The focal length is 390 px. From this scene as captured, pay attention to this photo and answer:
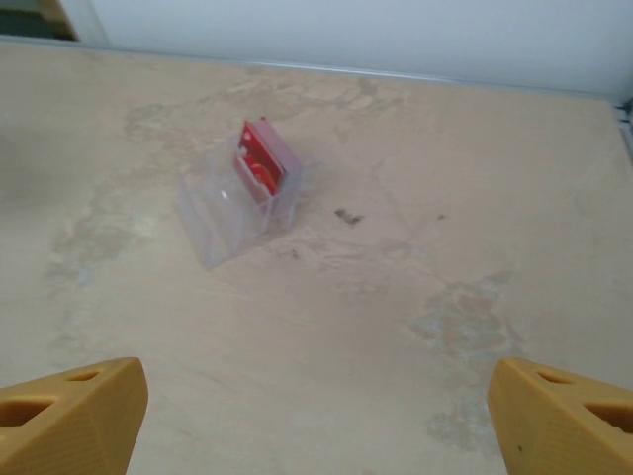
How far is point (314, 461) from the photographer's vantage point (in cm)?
29.0

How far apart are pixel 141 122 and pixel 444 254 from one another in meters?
0.432

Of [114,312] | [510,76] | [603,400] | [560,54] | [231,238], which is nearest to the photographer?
[603,400]

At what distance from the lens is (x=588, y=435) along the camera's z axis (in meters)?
0.061

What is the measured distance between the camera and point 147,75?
1.968ft

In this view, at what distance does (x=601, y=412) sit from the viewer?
0.072 meters

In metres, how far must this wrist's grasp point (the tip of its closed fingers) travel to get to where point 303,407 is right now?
0.243

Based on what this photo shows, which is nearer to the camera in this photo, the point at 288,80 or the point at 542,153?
the point at 542,153

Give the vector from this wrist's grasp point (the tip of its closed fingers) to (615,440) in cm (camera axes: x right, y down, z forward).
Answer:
(4.5, -0.3, -3.5)

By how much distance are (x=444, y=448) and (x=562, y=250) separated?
9.17 inches

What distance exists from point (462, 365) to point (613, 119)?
0.413 meters

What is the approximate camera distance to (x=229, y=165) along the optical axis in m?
0.478

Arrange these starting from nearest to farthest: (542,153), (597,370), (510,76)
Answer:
(597,370) → (542,153) → (510,76)

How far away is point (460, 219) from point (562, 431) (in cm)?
37.2

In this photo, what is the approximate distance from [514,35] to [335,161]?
34.3 centimetres

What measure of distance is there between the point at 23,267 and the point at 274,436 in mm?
313

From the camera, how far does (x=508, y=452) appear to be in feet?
0.281

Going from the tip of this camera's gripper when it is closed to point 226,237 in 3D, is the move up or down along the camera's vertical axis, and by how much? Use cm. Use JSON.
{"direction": "up", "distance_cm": 3.1}

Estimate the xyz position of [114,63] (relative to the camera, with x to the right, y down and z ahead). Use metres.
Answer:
(-0.323, -0.277, 0.624)

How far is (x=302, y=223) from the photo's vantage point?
16.63 inches

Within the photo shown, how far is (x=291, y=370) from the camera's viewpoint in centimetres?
33.0

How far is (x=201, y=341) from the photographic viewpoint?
0.348 m

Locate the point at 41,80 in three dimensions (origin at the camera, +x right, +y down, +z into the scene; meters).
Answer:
(-0.426, -0.241, 0.602)

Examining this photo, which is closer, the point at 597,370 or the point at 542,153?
the point at 597,370

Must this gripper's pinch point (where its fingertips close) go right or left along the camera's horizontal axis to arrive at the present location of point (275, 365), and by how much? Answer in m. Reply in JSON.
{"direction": "left", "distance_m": 0.034}

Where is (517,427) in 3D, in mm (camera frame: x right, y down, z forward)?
(43, 41, 82)
